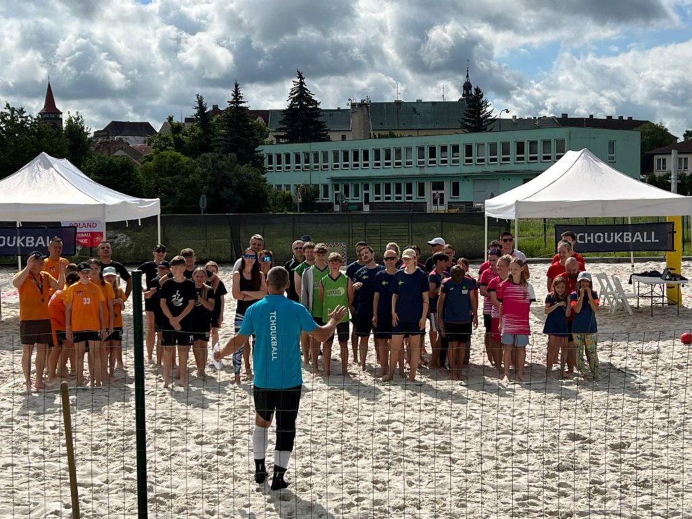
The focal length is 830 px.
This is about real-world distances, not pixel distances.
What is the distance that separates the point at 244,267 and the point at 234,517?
14.4ft

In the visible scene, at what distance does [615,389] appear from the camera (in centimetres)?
912

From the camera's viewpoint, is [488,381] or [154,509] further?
[488,381]

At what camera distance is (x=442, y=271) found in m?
10.1

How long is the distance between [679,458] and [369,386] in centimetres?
348

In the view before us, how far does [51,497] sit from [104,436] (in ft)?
4.69

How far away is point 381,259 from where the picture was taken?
25.5 metres

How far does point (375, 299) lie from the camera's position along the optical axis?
383 inches

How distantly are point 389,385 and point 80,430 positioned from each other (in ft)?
11.1

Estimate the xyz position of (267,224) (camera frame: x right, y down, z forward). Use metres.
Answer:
(-2.42, -1.10, 25.81)

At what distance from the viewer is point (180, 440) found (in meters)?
7.34

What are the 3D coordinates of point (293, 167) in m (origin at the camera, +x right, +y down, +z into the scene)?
(-4.50, -7.88, 71.69)

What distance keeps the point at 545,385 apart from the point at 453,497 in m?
3.59

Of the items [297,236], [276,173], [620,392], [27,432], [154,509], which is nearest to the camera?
[154,509]

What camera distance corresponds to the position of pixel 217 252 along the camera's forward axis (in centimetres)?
2544

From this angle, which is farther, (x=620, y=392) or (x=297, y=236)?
(x=297, y=236)

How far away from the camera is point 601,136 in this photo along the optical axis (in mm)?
56500

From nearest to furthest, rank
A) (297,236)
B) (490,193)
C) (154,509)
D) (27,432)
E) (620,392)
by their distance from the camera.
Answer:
(154,509)
(27,432)
(620,392)
(297,236)
(490,193)

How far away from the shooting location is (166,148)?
73.6 metres

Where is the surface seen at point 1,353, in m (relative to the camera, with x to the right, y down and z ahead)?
(-4.68, 1.28, 11.33)

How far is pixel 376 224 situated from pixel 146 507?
856 inches

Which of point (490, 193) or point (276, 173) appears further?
point (276, 173)

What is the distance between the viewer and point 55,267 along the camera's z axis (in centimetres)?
1112
